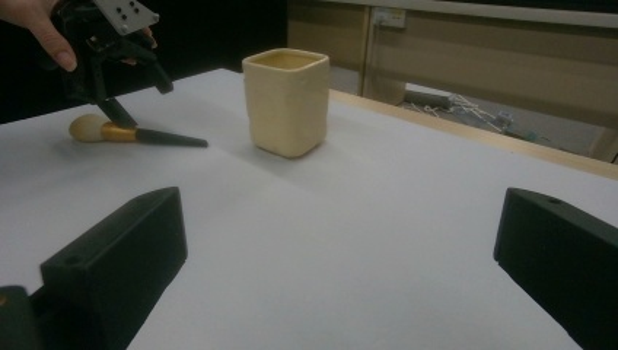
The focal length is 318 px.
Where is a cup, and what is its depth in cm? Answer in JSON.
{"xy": [288, 99], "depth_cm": 33.7}
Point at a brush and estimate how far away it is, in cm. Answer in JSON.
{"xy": [133, 132], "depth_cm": 40.6}
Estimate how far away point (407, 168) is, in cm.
37.1
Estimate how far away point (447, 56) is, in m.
1.456
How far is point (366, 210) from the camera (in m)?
0.307
